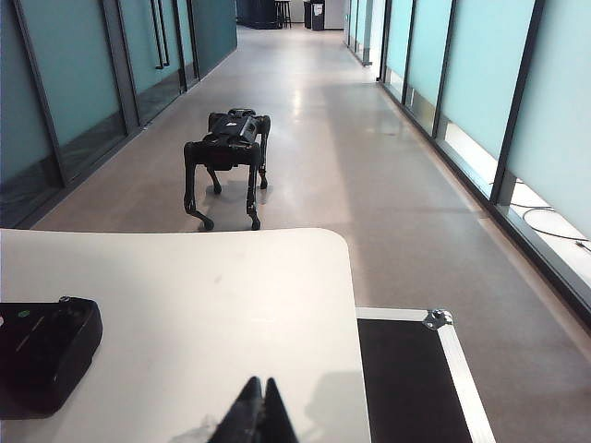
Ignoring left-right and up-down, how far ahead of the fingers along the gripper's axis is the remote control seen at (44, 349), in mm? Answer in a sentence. For the fingertips to be even with the remote control seen at (44, 349), the arm must advance 180 mm.
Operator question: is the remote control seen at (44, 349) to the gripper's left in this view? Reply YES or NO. YES
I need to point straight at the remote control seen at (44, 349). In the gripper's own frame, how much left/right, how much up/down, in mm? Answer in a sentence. The in-plane displacement from the gripper axis to the remote control seen at (44, 349) amounts to 211 mm to the left and 197 mm down.
